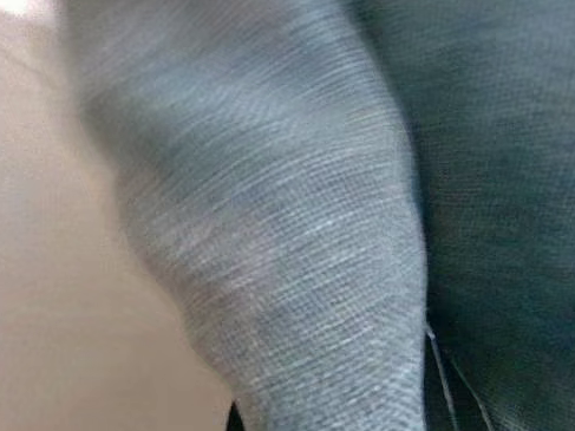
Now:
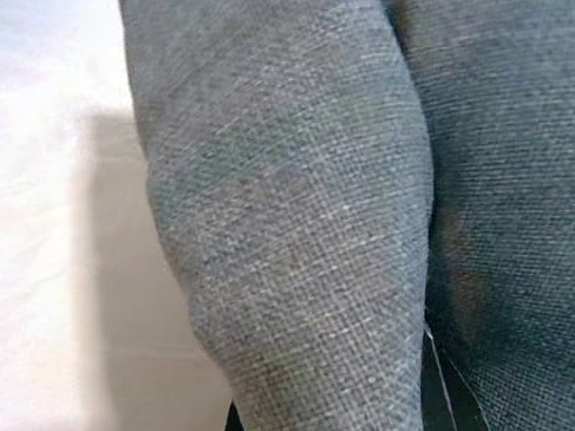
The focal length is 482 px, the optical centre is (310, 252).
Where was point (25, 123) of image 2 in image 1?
out of view
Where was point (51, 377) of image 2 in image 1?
out of view
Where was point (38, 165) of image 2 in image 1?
out of view
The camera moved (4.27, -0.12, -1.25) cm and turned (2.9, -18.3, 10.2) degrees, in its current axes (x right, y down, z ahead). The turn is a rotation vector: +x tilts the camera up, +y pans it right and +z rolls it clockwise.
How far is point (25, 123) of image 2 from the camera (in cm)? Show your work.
Same point in image 1: out of view, so can't triangulate
Depth by eye ~ 28.1 cm
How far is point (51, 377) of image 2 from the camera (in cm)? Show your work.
Same point in image 1: out of view, so can't triangulate
Depth by eye ~ 18.6 cm
